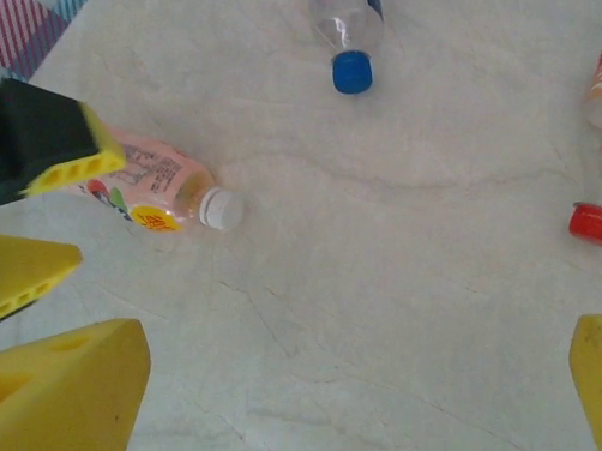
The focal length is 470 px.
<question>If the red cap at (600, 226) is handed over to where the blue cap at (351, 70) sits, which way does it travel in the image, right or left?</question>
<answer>Left</answer>
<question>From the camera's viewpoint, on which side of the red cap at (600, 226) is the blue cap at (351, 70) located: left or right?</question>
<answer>Left</answer>
